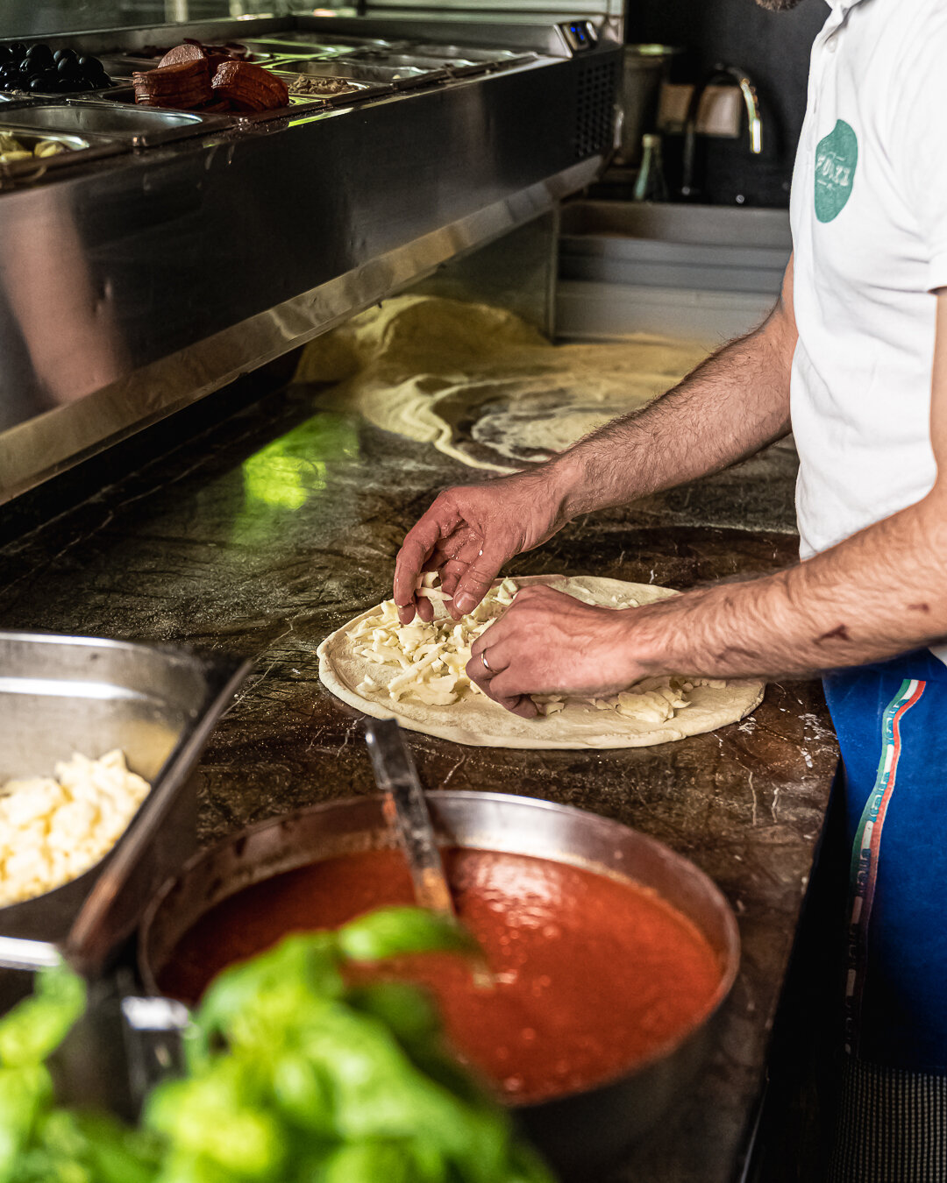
- How far back from the lens is the ladle in sauce at pixel x=415, y=825? Round it.
- approx. 97 cm
- what length is the flattened dough disc
Round it.
- approx. 32 cm
- I want to know how far the flattened dough disc is from the camera. Round it.
- approx. 124 cm
